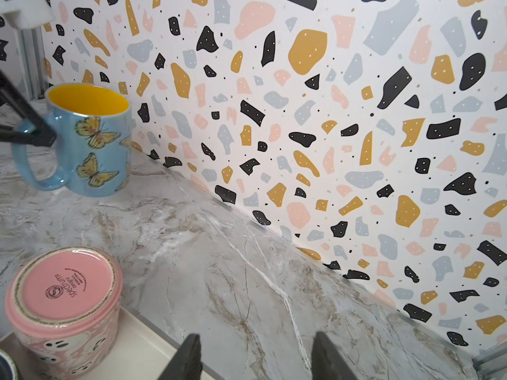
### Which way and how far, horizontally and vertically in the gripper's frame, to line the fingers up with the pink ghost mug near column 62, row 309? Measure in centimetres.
Left: 16.5 centimetres, then down: 8.4 centimetres.

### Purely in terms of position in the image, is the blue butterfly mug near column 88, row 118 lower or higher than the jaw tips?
Higher.

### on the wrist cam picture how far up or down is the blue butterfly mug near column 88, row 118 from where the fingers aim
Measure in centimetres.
Up: 4.5 centimetres.

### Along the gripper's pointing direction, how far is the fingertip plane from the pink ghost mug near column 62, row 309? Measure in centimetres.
9.2 centimetres.

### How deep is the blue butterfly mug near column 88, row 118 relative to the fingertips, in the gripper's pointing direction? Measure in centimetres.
22.0 centimetres.

